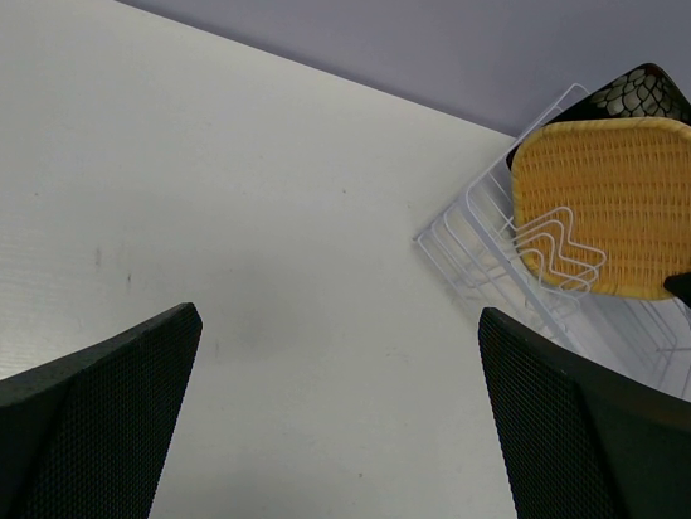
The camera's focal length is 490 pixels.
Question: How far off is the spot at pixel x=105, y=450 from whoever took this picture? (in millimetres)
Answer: The spot at pixel x=105, y=450 sits about 98 millimetres away.

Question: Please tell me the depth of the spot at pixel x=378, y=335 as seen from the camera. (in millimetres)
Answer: 471 millimetres from the camera.

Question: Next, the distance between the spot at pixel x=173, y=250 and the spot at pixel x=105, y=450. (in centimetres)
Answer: Close to 32.3 centimetres.

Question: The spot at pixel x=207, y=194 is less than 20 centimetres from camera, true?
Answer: no

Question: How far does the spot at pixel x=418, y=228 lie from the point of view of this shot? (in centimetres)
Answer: I'd say 54.0 centimetres.

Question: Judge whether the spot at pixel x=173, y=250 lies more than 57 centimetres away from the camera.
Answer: no

